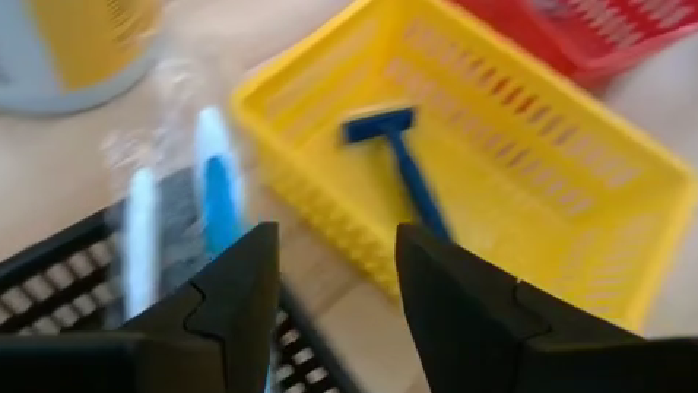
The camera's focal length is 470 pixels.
Where along the depth axis is the wrapped toothbrush seen at (209, 196), counting from the camera?
Answer: 15.0 centimeters.
Distance from the jaw tips to the razor seen at (418, 190) along the approach axis?
Answer: 9.8 centimeters.
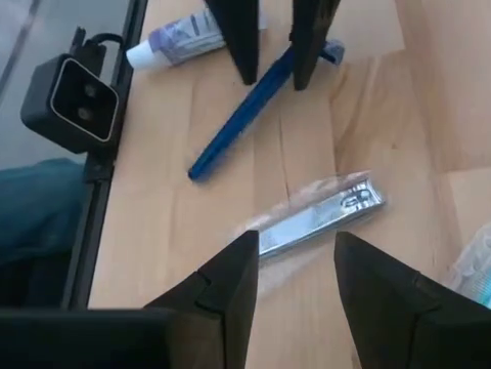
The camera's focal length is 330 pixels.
Where along the depth axis is the wrapped nail clipper seen at (317, 214), counting from the camera?
Answer: 16.4 centimeters.
